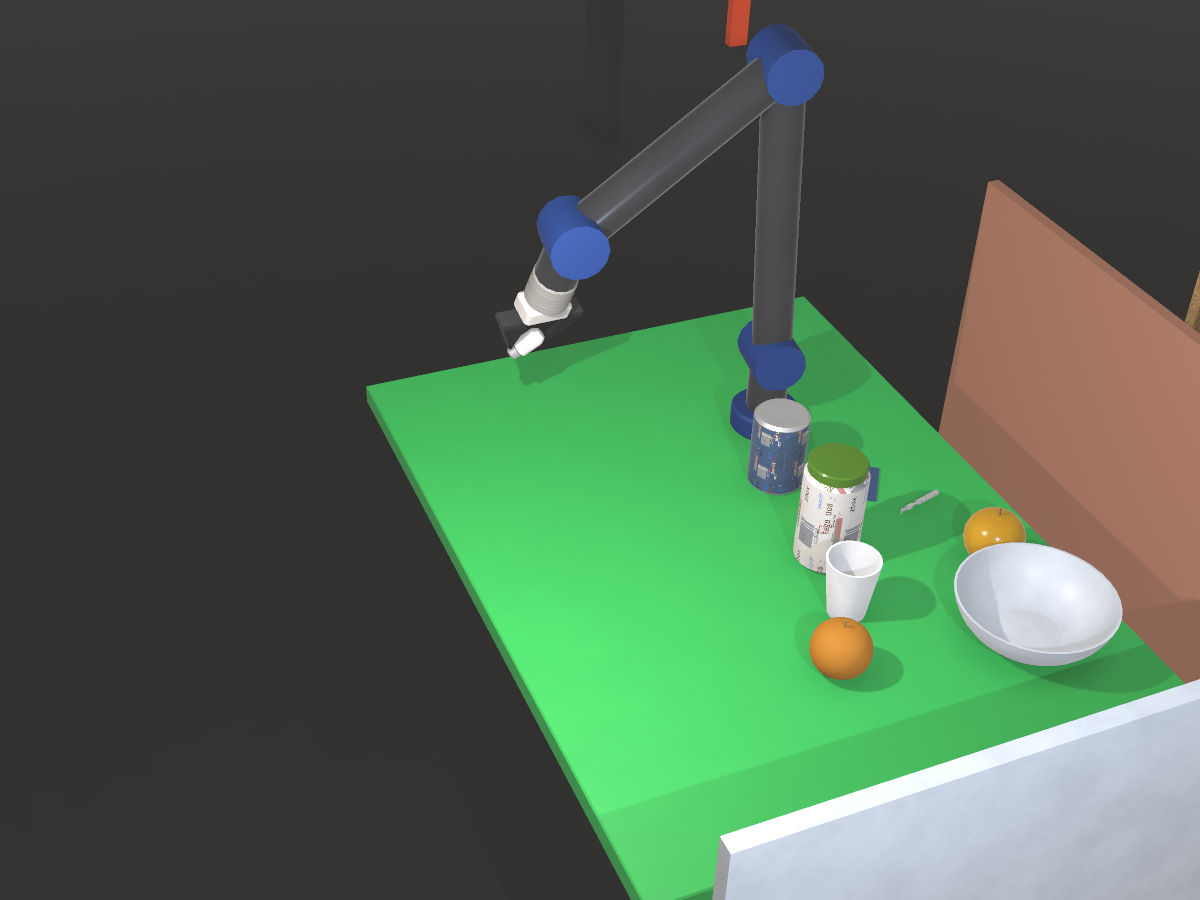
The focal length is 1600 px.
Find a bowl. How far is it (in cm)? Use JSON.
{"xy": [1036, 603], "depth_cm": 194.8}
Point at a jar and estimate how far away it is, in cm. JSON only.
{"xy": [830, 502], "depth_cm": 191.6}
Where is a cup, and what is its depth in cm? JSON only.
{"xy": [851, 578], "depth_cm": 186.2}
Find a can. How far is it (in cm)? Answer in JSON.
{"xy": [778, 446], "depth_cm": 206.0}
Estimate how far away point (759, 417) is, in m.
2.064
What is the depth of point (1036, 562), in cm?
195.6
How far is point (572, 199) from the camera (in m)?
1.897
